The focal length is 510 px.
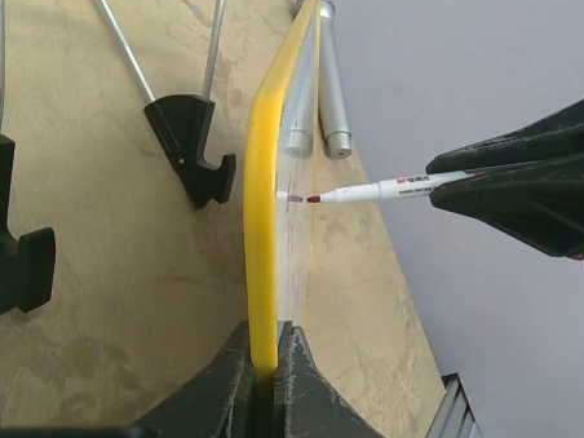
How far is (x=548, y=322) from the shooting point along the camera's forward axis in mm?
621

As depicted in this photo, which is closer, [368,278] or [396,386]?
[396,386]

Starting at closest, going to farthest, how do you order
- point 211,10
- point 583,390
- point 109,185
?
point 109,185, point 211,10, point 583,390

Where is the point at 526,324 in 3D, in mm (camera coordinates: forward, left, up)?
(632, -301, -136)

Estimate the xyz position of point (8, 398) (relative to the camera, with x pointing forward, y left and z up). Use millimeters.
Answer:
(182, 106, -67)

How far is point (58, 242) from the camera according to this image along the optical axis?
0.749ft

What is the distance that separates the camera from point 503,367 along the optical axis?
2.123ft

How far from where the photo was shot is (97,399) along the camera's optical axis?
213mm

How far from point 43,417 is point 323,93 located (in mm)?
473

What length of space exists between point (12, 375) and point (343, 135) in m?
0.44

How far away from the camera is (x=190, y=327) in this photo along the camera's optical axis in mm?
279

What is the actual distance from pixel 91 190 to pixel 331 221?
0.29 m

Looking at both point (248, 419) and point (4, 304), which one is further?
point (4, 304)

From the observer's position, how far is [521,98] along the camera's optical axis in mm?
617

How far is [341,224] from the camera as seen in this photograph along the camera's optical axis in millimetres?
531

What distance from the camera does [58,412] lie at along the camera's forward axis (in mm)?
196

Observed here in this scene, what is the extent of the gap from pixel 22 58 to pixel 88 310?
0.13 metres

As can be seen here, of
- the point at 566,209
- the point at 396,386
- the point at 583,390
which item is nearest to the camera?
the point at 566,209

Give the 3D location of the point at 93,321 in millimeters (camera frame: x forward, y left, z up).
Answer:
(227, 91, -47)

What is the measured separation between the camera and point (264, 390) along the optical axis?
0.348 feet

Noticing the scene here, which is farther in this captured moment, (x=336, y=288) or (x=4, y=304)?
(x=336, y=288)

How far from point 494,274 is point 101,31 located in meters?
0.53

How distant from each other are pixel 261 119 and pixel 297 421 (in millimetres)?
54
